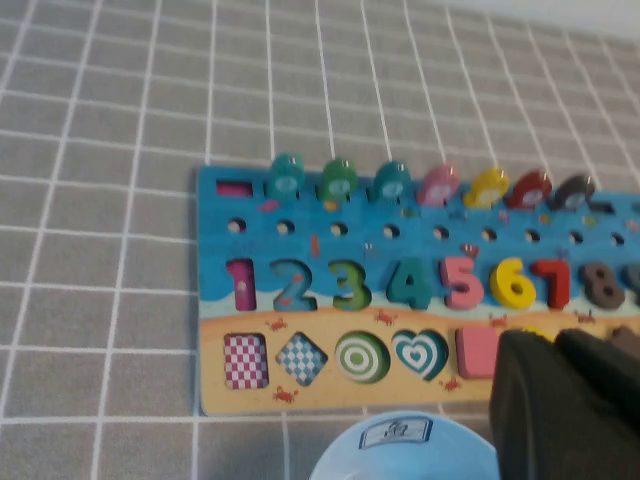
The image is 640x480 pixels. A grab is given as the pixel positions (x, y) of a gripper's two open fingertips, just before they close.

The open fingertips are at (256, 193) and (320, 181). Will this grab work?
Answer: No

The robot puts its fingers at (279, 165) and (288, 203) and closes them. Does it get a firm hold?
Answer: Yes

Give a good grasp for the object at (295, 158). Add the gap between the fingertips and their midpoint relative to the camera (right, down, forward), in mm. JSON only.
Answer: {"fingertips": [[253, 161], [308, 212]], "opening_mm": 56, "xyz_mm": [-28, -42, 419]}

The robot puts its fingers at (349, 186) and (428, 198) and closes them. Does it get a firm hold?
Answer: No

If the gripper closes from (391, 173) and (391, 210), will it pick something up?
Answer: Yes

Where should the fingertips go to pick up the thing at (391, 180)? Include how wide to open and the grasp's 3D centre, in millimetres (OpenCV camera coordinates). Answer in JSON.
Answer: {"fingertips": [[364, 169], [399, 213]], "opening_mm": 44, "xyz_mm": [44, -40, 439]}

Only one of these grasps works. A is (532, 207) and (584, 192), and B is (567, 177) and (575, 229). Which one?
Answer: B

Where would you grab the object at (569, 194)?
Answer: [[540, 184], [594, 218]]

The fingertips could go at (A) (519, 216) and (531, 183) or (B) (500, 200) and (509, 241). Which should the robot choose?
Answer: A

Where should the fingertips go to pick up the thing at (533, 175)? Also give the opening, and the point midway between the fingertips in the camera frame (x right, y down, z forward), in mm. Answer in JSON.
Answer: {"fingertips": [[510, 181], [533, 216]], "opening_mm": 36, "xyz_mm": [154, -37, 469]}

